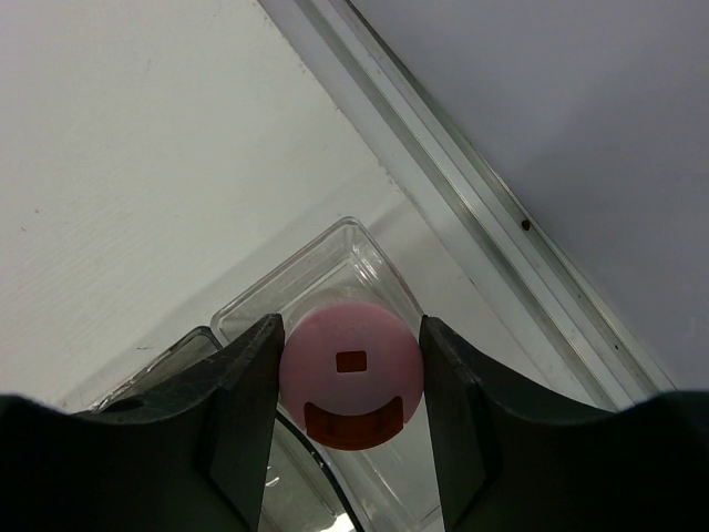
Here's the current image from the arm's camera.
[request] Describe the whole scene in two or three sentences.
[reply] Two dark gripper fingers are on either side of a rounded pink object with reddish-brown markings or openings. Beneath it are clear plastic trays on a white surface. A pale metal-like track runs diagonally along the surface, with a plain greyish area beyond it.
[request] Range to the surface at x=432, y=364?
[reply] 4.5 inches.
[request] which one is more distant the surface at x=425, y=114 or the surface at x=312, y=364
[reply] The surface at x=425, y=114.
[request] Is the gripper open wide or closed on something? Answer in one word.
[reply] Closed
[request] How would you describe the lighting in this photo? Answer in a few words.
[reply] Dim, with muted colours
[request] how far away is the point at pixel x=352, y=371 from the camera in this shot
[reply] 5.0 inches.
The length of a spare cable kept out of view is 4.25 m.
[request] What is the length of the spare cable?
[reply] The spare cable is 4.25 m long.
